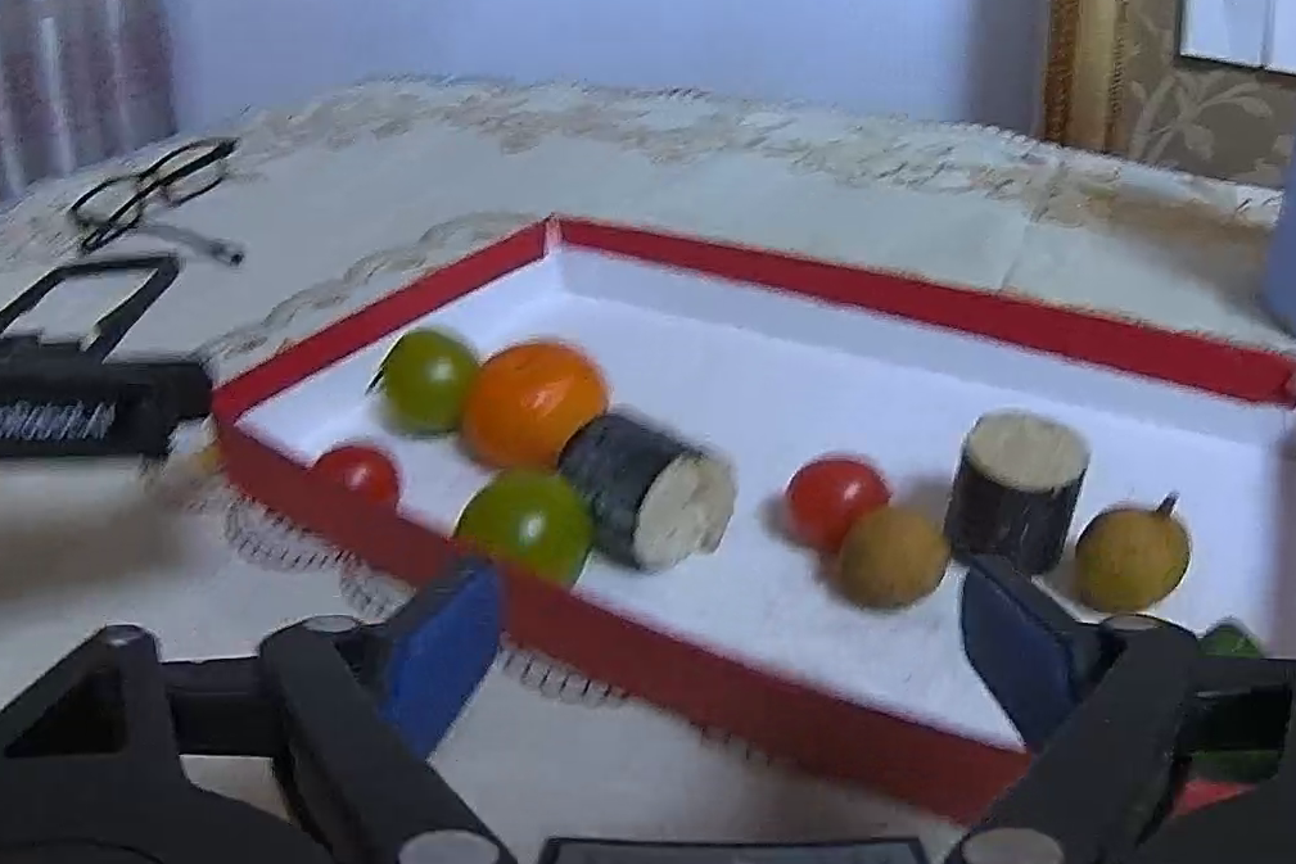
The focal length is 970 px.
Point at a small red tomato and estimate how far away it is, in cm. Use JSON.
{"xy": [832, 493], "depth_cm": 25.2}
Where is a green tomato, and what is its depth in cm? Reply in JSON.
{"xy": [425, 376], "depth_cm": 29.8}
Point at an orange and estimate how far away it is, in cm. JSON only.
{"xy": [533, 394], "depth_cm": 27.9}
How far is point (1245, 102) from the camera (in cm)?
82.0
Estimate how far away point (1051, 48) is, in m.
0.858
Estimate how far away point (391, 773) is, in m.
0.066
